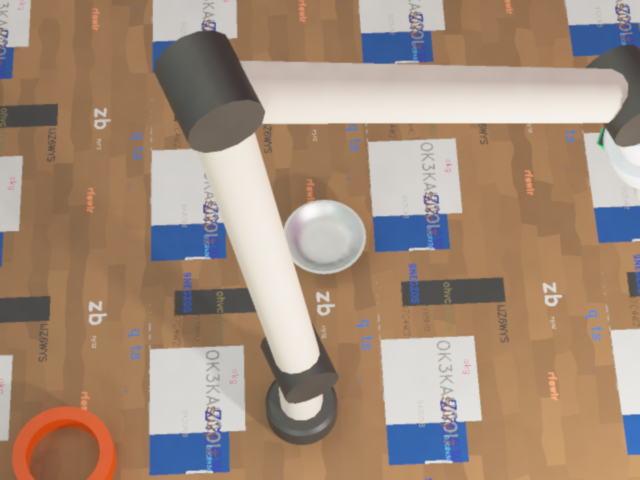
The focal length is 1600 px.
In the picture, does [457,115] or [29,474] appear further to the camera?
[29,474]

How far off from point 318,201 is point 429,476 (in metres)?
0.33

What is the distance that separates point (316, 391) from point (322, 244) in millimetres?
253

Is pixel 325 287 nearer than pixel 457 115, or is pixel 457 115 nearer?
pixel 457 115

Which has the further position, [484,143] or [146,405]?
[484,143]

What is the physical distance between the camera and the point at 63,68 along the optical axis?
1.88 meters

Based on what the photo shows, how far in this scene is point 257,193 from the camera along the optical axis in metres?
1.19

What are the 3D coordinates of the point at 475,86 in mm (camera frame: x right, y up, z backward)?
(115, 113, -1184)

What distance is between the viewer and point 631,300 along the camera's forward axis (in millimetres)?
1736

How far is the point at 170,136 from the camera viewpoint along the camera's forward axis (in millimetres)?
1836

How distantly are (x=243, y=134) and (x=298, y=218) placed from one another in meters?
0.68

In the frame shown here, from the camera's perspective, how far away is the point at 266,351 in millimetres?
1552

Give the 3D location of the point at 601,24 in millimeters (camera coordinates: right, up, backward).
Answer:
(335, 256, -1903)

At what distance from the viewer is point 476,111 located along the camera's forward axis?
1.19 m

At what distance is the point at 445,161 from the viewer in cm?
181.8

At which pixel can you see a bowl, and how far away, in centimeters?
(324,236), 177.0 centimeters

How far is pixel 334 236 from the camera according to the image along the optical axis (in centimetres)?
177.0

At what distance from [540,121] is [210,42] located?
0.30 m
